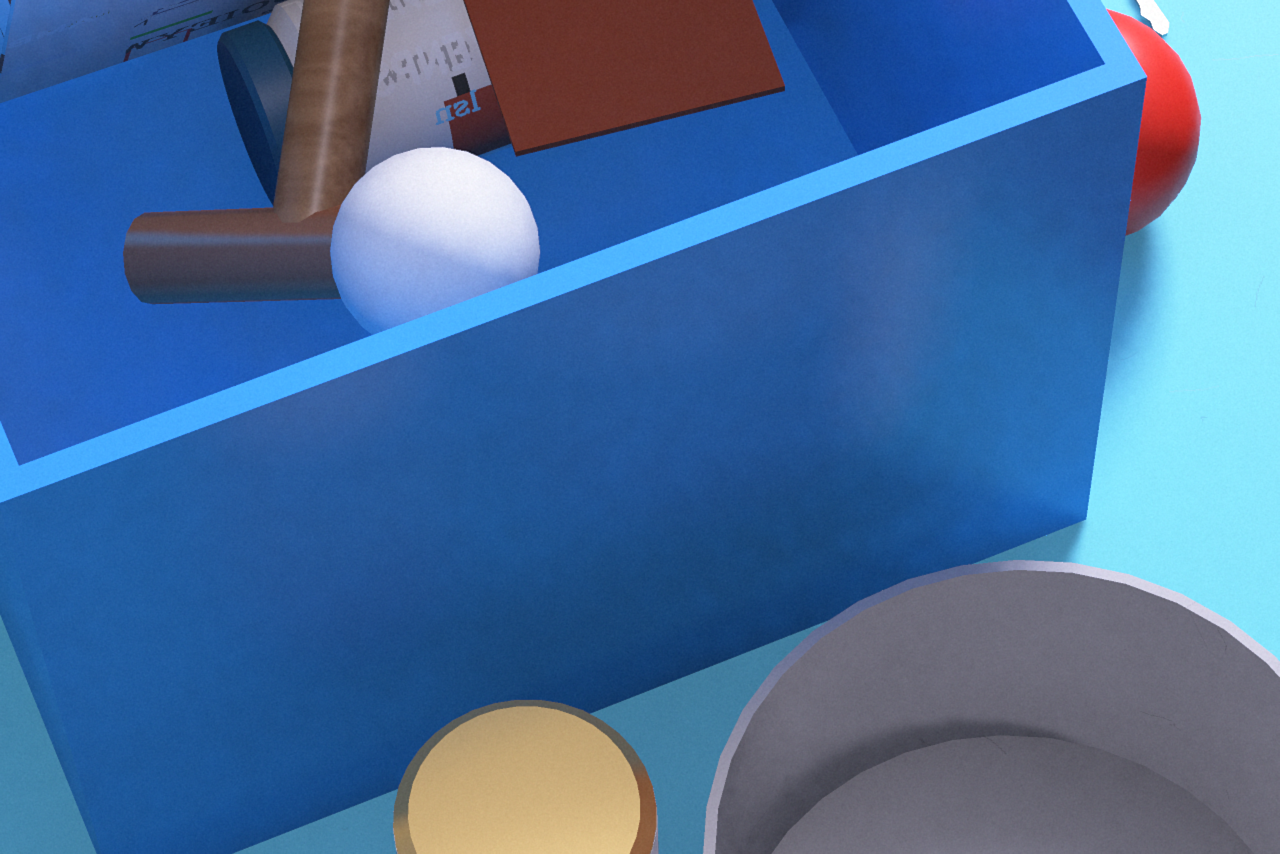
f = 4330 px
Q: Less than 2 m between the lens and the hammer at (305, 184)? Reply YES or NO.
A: YES
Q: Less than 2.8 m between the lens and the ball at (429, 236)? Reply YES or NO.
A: YES
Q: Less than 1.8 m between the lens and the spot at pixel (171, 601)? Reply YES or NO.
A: YES
